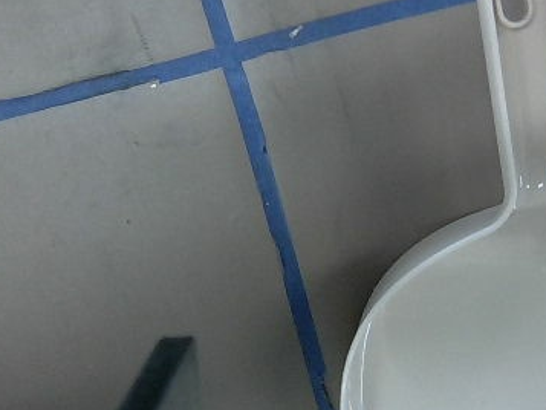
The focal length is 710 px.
Camera distance of the point at (141,221)? Use inches. Leave out the unit. 14.8
Tell me the distance from the viewpoint to the point at (39,315). Use inches. Leave out the unit. 15.4
How far does the point at (432,196) lie from the point of view of this shot? Use inches. Leave out the unit. 14.0
